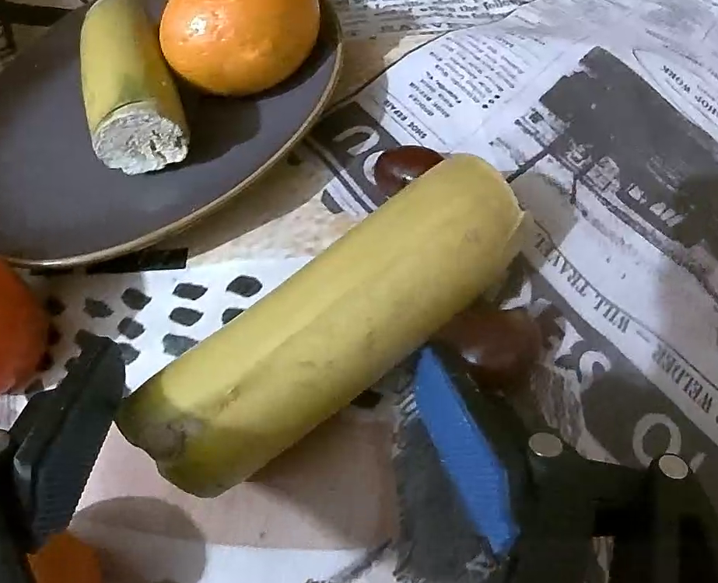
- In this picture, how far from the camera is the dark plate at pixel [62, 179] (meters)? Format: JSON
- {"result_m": 0.17}
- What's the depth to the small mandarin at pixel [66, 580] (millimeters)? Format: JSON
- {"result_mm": 80}
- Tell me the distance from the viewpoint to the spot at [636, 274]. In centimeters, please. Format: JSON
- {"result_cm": 13}
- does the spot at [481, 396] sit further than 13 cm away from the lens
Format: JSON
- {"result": false}
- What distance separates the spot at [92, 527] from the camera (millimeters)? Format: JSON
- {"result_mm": 108}
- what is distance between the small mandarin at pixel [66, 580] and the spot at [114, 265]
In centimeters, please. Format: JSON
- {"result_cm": 11}
